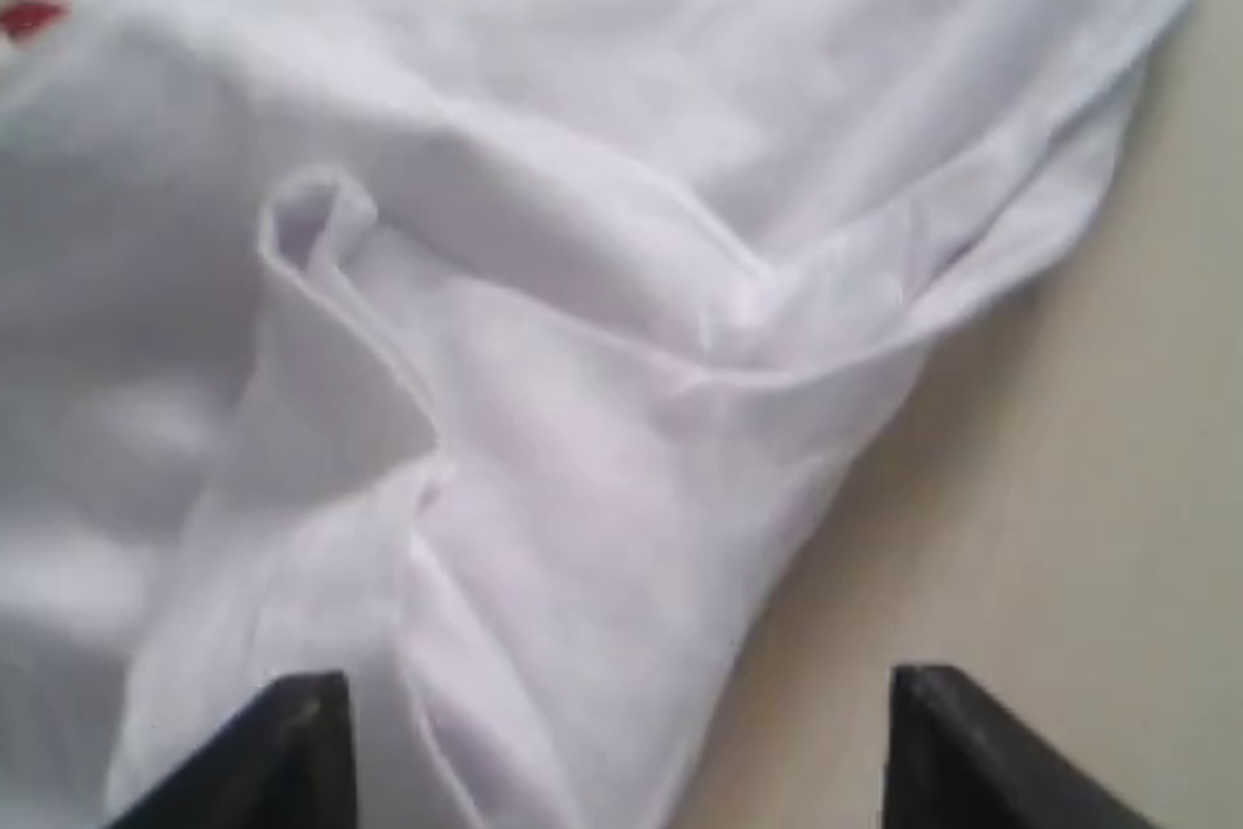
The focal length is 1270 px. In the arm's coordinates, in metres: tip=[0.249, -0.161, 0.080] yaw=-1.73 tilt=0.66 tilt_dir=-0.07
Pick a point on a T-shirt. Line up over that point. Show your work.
T-shirt: at (562, 249)
Going straight down, the gripper lands at: (648, 782)
Gap right in the picture ≈ -0.013 m
Gap up in the picture ≈ 0.079 m
Picture right, in the arm's axes = (cos(yaw), sin(yaw)) = (cos(-1.73), sin(-1.73)) = (-0.159, -0.987)
Picture up, in the arm's axes = (-sin(yaw), cos(yaw)) = (0.987, -0.159)
Move = gap right * picture right + gap up * picture up = -0.013 * (-0.159, -0.987) + 0.079 * (0.987, -0.159) = (0.080, 0.000) m
Goal = tip + move = (0.249, -0.161) + (0.080, 0.000) = (0.329, -0.161) m
Distance to move = sqrt(0.080^2 + 0.000^2) = 0.080 m
Lined up already (within 0.02 m)? 0.080 >= 0.02, so no
